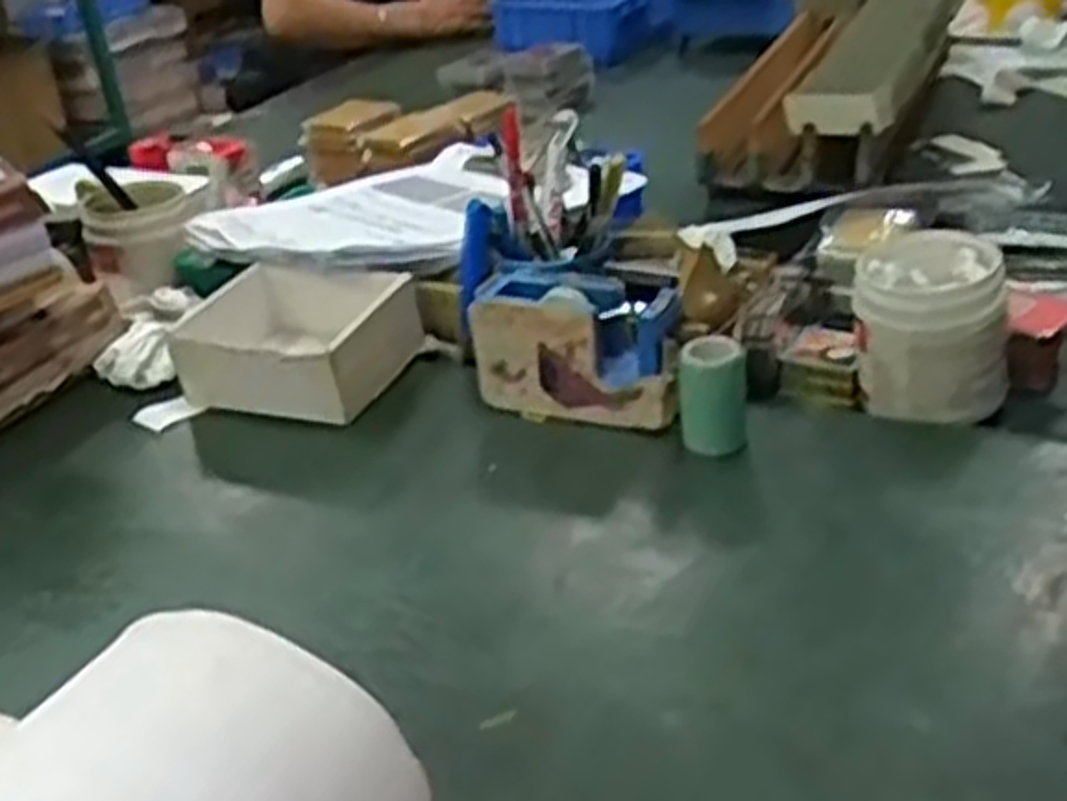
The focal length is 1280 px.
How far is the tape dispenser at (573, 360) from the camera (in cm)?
85.4
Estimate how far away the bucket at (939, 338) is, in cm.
85.4
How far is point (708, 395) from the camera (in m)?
0.783
